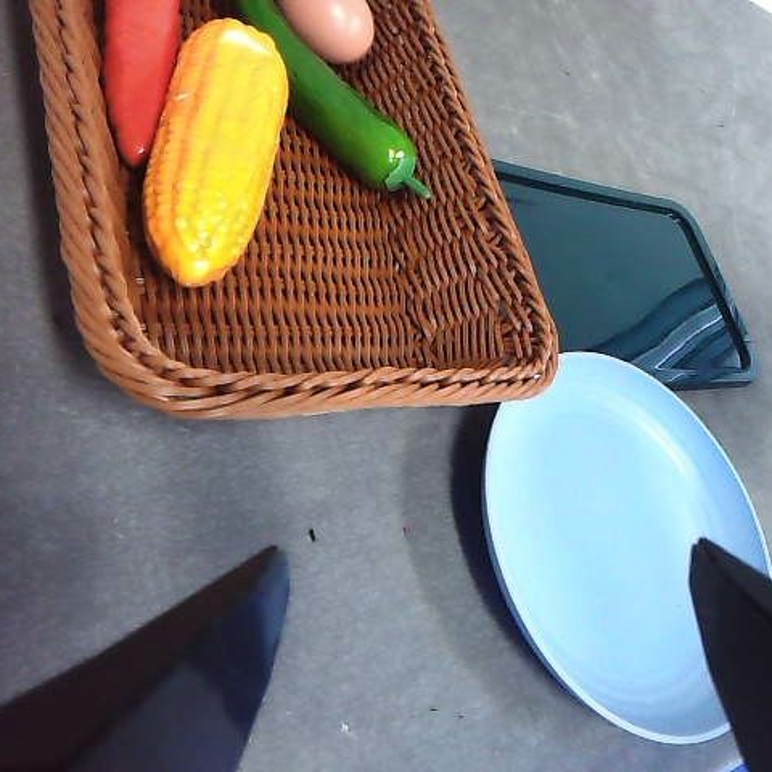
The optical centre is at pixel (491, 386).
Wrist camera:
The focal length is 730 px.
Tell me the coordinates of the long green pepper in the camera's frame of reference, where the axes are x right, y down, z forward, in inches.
(-3.1, -5.5, 14.4)

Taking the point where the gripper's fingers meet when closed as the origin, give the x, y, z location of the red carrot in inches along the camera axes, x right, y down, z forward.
(-5.7, -6.4, 7.1)

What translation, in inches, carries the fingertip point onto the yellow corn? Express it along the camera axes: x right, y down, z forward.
(-4.3, -4.8, 6.4)

